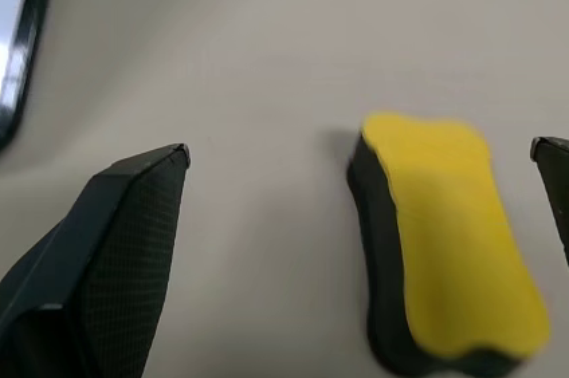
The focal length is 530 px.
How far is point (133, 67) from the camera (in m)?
0.174
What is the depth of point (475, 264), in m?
0.134
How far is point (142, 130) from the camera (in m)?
0.159
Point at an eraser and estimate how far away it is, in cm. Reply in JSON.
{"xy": [448, 244], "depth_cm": 13.7}
